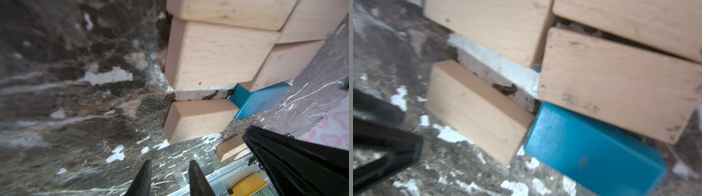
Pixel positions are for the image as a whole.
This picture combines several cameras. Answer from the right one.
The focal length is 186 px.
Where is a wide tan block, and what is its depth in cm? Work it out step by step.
Pixel: (622, 84)
Endpoints: (543, 66), (697, 107)
Span in pixels = sqrt((697 - 543)^2 + (107 - 66)^2) = 159 px
True span: about 6.0 cm
Depth = focal length * true span / span in pixels = 186 * 6.0 / 159 = 7.0 cm
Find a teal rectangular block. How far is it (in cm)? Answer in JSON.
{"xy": [594, 158], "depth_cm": 8.3}
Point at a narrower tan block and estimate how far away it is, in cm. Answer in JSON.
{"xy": [477, 110], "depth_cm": 9.8}
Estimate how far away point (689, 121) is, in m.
0.082
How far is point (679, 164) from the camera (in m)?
0.090
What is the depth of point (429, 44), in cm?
11.5
